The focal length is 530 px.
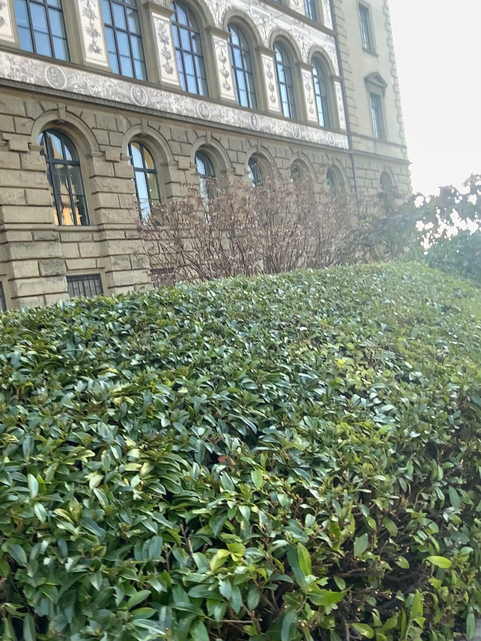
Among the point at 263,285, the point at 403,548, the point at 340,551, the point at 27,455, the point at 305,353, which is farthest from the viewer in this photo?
the point at 263,285

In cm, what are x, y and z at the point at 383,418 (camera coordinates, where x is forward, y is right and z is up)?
(208, 56, -41)

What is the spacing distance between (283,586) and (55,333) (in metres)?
1.29

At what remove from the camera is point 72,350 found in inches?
80.3

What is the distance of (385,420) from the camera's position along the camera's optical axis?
207 centimetres

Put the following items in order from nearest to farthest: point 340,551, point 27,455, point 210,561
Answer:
point 210,561
point 27,455
point 340,551

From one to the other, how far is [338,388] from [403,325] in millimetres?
1022

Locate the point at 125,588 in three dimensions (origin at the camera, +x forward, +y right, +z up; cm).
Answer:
(121, -26, -63)

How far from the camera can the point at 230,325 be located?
2494mm

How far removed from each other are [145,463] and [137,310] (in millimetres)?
1000

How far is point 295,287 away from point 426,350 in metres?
0.83

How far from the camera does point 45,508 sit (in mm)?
1376

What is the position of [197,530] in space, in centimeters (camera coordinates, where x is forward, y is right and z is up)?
(142, -11, -58)

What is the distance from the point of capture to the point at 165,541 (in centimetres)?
138

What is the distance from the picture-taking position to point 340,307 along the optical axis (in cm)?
310

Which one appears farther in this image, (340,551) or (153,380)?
(153,380)

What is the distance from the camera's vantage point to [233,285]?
10.5ft

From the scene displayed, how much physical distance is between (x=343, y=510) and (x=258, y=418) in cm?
44

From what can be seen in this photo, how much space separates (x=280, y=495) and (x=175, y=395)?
0.55 metres

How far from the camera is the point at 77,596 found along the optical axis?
1.20 meters

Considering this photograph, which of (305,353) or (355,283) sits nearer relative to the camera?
(305,353)

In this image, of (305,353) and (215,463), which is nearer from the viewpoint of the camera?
(215,463)

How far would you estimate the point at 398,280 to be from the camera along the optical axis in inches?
155
